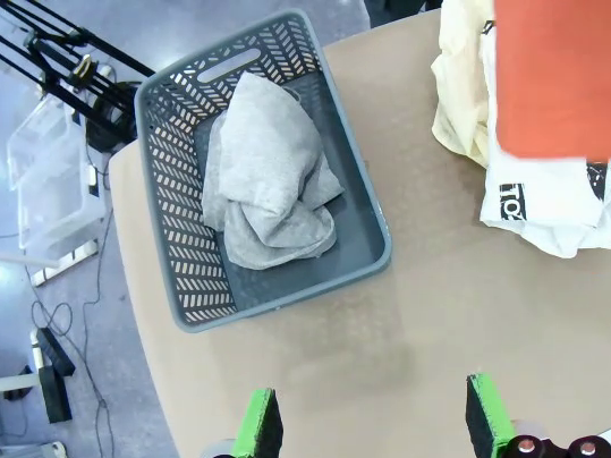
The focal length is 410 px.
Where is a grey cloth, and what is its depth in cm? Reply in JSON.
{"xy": [271, 181], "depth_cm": 38.6}
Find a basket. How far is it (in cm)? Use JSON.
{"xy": [211, 291], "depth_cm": 45.4}
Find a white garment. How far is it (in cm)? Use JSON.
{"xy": [545, 201], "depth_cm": 37.7}
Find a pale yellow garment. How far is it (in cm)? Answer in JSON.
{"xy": [460, 119], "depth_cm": 42.4}
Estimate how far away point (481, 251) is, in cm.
45.2
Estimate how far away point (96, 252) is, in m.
1.571
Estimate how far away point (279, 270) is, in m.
0.489
